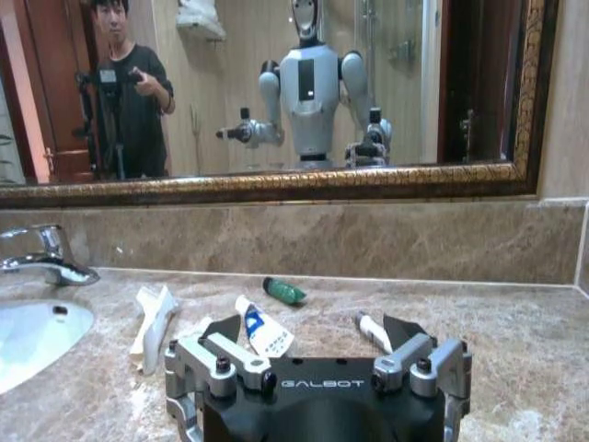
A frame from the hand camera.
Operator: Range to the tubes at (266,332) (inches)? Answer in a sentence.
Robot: The distance from the camera to the tubes at (266,332) is 19 inches.
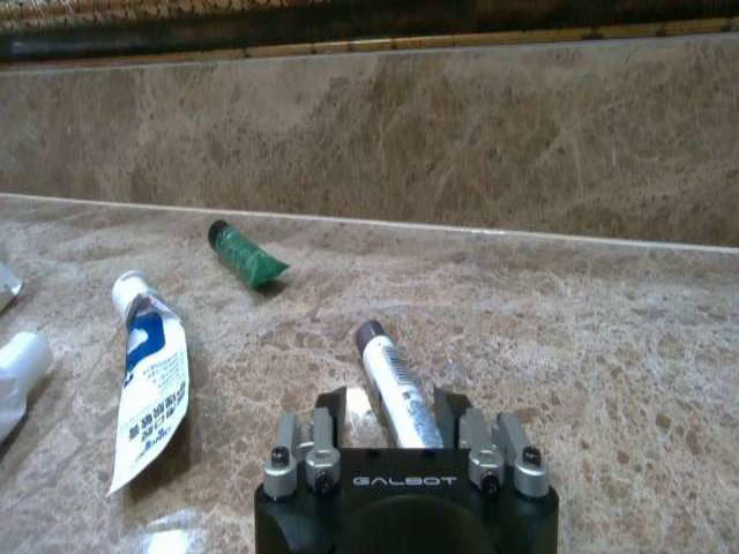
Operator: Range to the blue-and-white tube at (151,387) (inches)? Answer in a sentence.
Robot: The distance from the camera to the blue-and-white tube at (151,387) is 10 inches.
